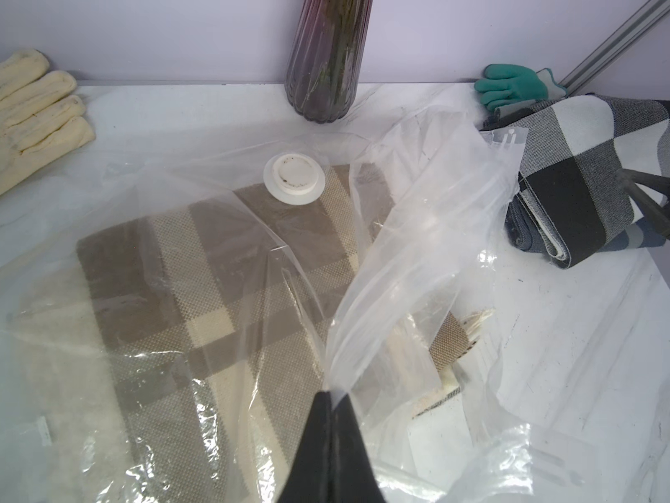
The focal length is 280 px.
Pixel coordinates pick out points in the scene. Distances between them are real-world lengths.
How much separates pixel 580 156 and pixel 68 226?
0.68m

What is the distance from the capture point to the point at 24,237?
11.10 inches

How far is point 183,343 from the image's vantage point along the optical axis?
22.6 centimetres

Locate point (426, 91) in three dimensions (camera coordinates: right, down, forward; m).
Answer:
(0.160, -0.264, 0.490)

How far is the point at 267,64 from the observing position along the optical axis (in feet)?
1.31

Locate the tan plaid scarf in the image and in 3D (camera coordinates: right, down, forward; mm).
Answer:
[199,279], at (-116, 22, 241)

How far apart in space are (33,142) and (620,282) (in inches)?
32.57

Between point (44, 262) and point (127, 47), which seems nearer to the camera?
point (44, 262)

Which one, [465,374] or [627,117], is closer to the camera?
[465,374]

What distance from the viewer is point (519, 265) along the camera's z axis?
422mm

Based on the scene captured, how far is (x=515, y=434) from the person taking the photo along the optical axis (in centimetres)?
34.1

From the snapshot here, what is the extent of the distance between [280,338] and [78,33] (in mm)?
407

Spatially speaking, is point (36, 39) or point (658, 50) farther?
point (658, 50)

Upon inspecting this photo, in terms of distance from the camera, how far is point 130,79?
1.242ft

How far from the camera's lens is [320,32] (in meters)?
0.33

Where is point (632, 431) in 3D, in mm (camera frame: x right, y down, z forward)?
(403, 228, 381)

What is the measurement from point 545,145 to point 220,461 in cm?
55.4

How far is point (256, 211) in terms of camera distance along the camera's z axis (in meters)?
0.28

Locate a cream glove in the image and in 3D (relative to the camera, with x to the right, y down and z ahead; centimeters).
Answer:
(12, 117), at (-34.9, -13.6, 30.2)
